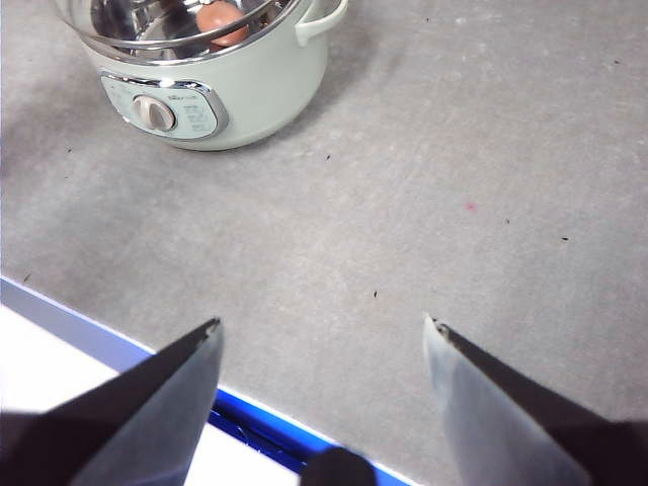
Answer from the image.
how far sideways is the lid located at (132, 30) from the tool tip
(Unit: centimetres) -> 19.8 centimetres left.
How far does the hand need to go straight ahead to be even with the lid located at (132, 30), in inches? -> 15.3 inches.
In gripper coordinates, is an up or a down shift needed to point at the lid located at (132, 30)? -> Up.
